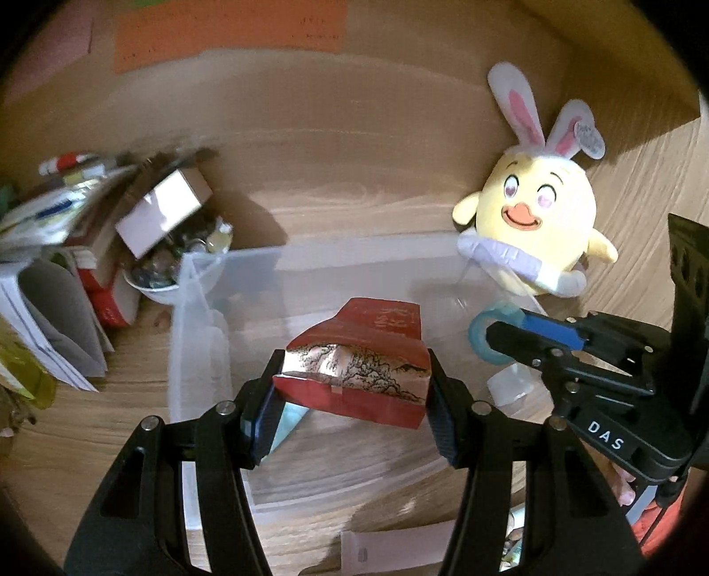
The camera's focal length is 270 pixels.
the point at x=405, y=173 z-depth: 291 millimeters
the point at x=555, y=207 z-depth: 214 millimeters
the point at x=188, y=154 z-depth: 197 millimeters
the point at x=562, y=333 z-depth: 127 millimeters
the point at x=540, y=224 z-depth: 227 millimeters
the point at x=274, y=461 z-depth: 149 millimeters
